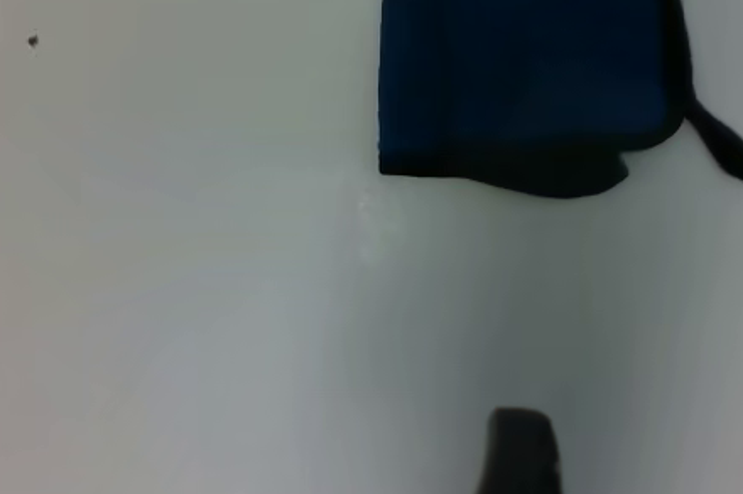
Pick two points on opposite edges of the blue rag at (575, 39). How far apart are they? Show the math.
Real size ≈ 12.9 cm
Edges: (380, 39), (688, 39)
Apparent size = 688 - 380 = 308 px
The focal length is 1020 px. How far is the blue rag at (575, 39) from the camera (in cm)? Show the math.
Distance from the camera = focal length · real size / apparent size = 1020 · 12.9 / 308 = 42.7 cm
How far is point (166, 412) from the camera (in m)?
0.403
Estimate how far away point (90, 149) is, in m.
0.412
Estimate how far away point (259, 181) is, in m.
0.416
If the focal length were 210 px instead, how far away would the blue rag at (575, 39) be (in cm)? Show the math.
Distance from the camera = focal length · real size / apparent size = 210 · 12.9 / 308 = 8.8 cm
